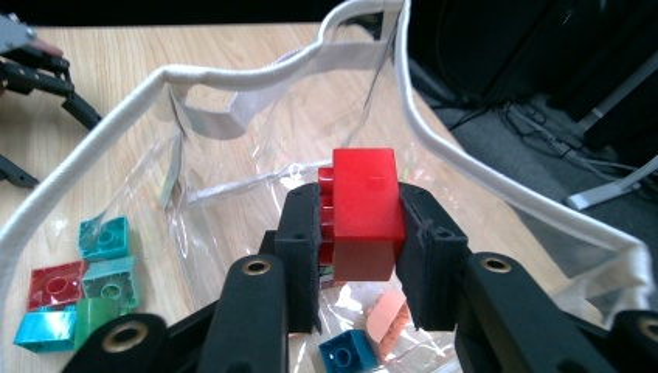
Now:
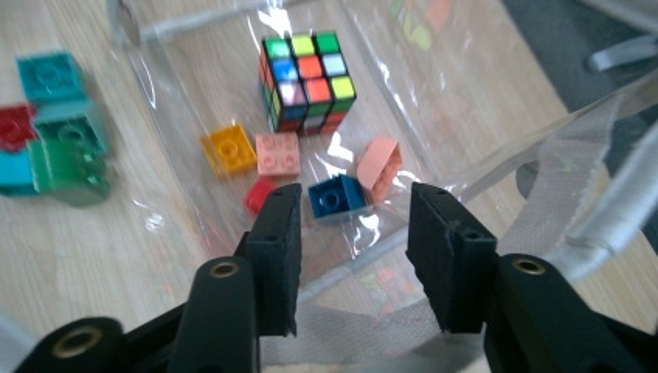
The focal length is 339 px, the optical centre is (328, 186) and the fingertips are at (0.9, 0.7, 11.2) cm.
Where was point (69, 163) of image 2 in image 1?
[108, 319]
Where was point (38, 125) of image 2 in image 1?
[85, 280]
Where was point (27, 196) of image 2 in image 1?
[55, 352]
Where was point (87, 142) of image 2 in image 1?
[124, 296]
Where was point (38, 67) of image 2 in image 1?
[96, 230]
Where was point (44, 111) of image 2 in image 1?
[93, 267]
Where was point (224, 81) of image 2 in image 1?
[248, 238]
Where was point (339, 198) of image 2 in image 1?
[350, 354]
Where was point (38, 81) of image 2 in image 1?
[93, 242]
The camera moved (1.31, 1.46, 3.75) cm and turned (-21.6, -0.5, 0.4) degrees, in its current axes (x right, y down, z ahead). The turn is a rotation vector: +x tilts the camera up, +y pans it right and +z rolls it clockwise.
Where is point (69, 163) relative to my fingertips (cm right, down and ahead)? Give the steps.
In image 1: (108, 319)
Lens distortion: small
With the camera's turn undone = (108, 319) rotated by (21.6, 0.5, -0.4) degrees = (128, 186)
Shift in x = 128 - 69 = 59 px
Pixels from centre = 128 - 328 = -200 px
Depth = (focal length · move right - pixels from centre · move ahead) / shift = (339 · 1.31 - (-200) · 3.75) / 59 = (444.09 - (-750)) / 59 = 1194.09 / 59 = 20.2 cm
Right of the camera ≈ -15.6 cm
Down from the camera ≈ -1.4 cm
Offset = (right, down, depth) - fingertips = (-15.6, -1.4, 20.2) - (0.9, 0.7, 11.2) = (-16.5, -2.1, 9.0) cm
Would the fingertips close on that exact spot? no
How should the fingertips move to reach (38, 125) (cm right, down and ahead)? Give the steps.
In image 1: (85, 280)
Lens distortion: small
With the camera's turn undone = (85, 280) rotated by (21.6, 0.5, -0.4) degrees = (97, 151)
Shift in x = 97 - 38 = 59 px
Pixels from centre = 97 - 328 = -231 px
Depth = (focal length · move right - pixels from centre · move ahead) / shift = (339 · 1.31 - (-231) · 3.75) / 59 = (444.09 - (-866.25)) / 59 = 1310.34 / 59 = 22.2 cm
Right of the camera ≈ -19.2 cm
Down from the camera ≈ -4.1 cm
Offset = (right, down, depth) - fingertips = (-19.2, -4.1, 22.2) - (0.9, 0.7, 11.2) = (-20.1, -4.8, 11.0) cm
Would the fingertips close on that exact spot? no
